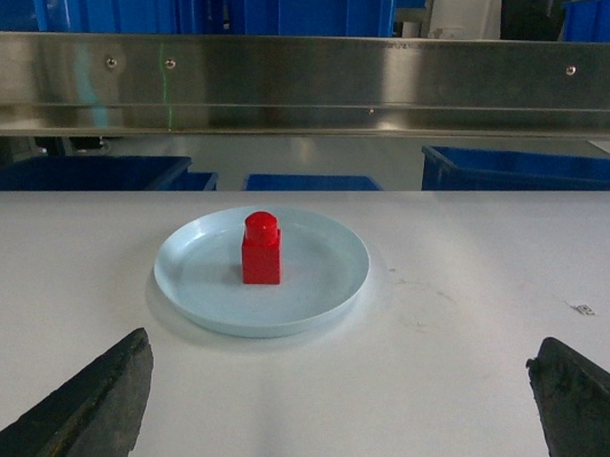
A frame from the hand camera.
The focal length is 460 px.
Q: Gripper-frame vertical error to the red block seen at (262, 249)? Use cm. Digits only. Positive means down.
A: 12.0
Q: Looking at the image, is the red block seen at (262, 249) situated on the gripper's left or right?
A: left
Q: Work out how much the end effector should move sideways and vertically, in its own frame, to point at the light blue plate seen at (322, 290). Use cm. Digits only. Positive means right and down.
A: (0.8, 15.8)
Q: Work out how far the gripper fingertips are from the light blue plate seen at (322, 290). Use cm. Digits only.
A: 28.6
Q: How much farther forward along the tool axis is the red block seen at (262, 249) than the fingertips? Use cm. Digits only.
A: 24.2
